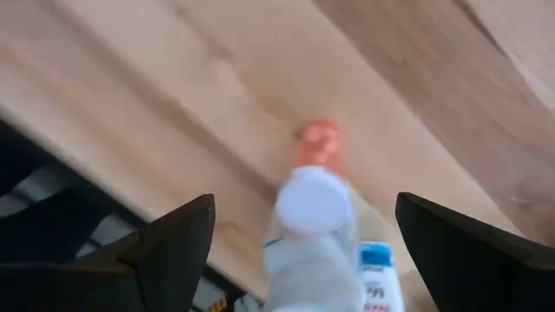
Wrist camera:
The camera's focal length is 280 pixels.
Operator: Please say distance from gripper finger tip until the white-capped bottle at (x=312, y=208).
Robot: approx 0.6 centimetres
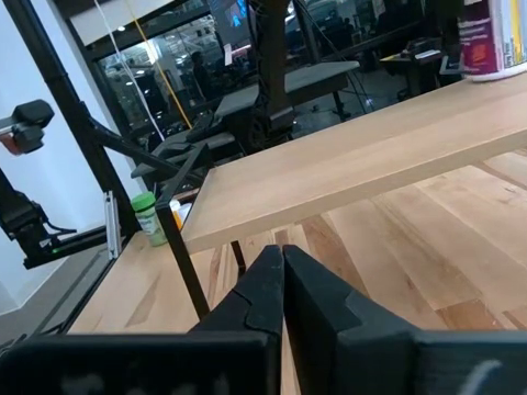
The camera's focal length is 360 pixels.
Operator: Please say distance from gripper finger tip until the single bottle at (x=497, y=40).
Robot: approx 34.1 centimetres
